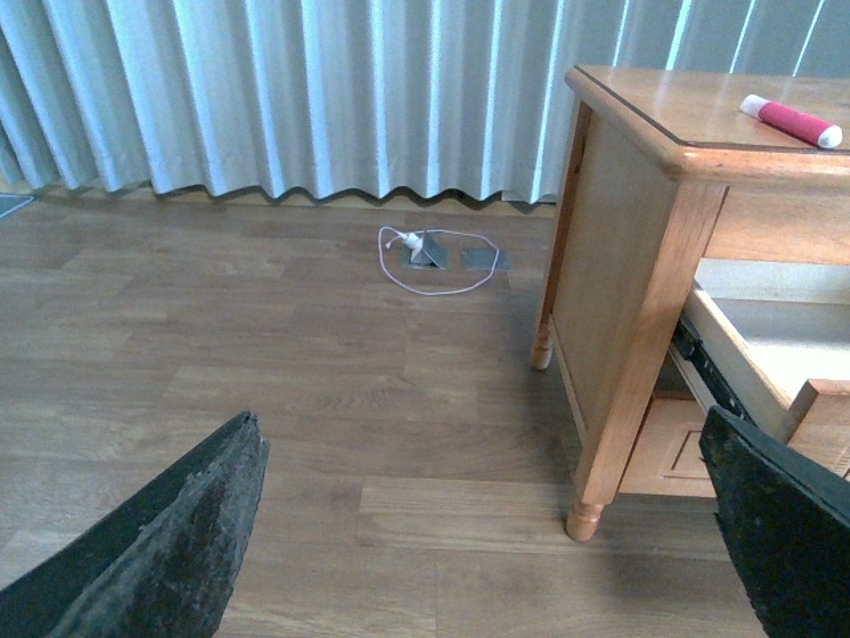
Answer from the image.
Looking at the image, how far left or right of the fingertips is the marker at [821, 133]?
10.9 inches right.
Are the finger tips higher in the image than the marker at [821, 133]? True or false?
False.
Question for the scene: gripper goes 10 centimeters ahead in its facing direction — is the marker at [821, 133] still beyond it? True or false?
True.
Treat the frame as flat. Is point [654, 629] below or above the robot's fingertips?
Below.
